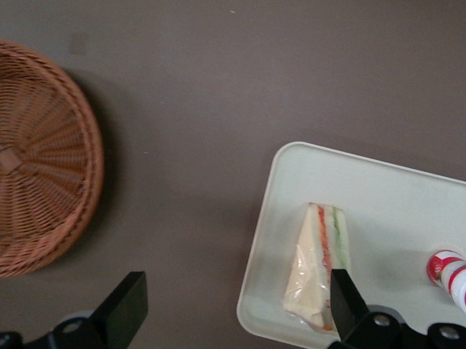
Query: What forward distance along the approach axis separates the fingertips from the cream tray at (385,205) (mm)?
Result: Approx. 239 mm.
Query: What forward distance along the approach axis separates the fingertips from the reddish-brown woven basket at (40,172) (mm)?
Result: Approx. 258 mm.
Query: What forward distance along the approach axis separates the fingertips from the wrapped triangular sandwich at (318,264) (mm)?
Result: Approx. 187 mm.
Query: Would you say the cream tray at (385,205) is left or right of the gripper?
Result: Right.
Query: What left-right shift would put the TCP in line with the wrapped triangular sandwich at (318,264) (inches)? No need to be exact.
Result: 3 in to the right.
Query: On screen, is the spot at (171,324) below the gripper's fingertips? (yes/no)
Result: Yes.
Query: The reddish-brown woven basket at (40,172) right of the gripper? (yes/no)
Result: No.
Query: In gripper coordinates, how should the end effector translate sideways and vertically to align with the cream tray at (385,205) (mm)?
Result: 178 mm to the right, then 47 mm down.
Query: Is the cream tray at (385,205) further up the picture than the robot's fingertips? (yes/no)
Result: Yes.
